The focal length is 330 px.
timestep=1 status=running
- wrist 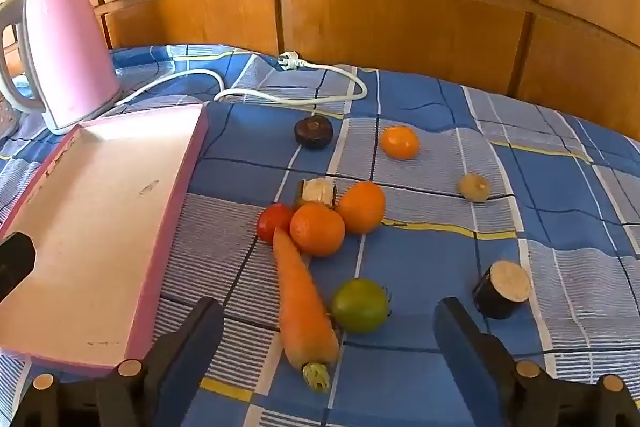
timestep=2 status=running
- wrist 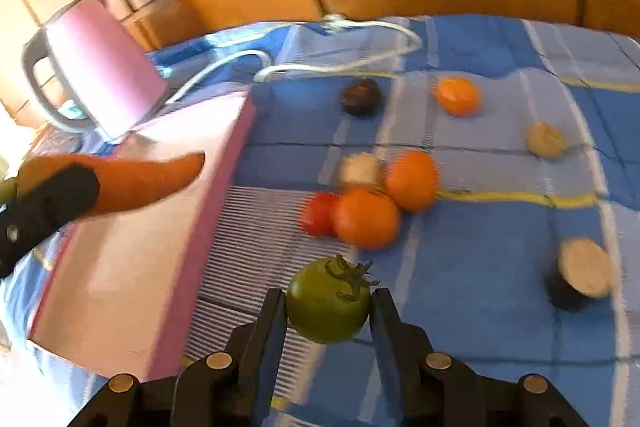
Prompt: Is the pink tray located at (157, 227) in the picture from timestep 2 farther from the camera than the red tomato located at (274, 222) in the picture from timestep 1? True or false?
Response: true

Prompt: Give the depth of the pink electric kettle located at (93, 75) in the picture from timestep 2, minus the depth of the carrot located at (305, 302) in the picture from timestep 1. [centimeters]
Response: 17.8 centimetres

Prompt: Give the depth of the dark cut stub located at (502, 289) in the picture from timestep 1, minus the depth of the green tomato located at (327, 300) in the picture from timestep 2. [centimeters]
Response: 7.5 centimetres

